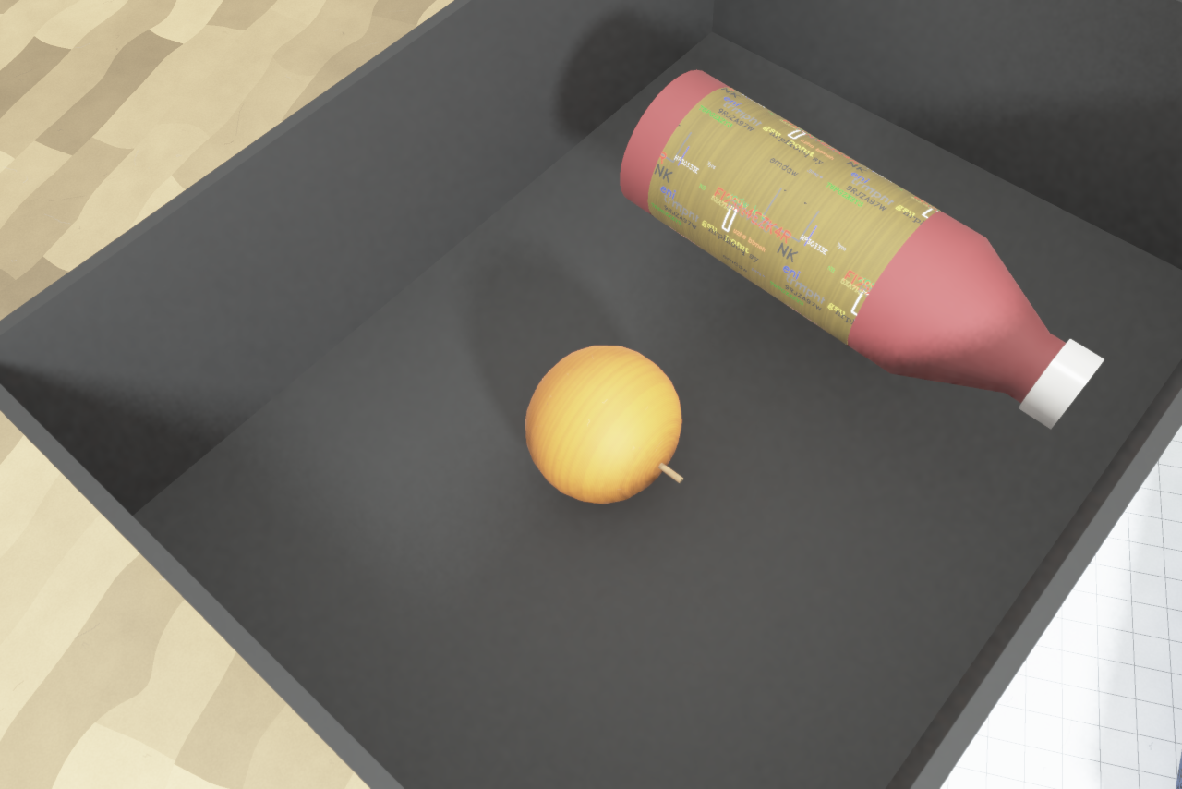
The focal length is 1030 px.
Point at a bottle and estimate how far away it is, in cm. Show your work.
Location: (845, 247)
Opposite edges: (645, 113), (1076, 396)
Apparent size = sqrt((1076 - 645)^2 + (396 - 113)^2) = 516 px
True size ≈ 18.7 cm
Distance = focal length * true size / apparent size = 1030 * 18.7 / 516 = 37.3 cm
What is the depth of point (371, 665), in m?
0.383
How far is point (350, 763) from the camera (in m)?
0.250
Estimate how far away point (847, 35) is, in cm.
50.8
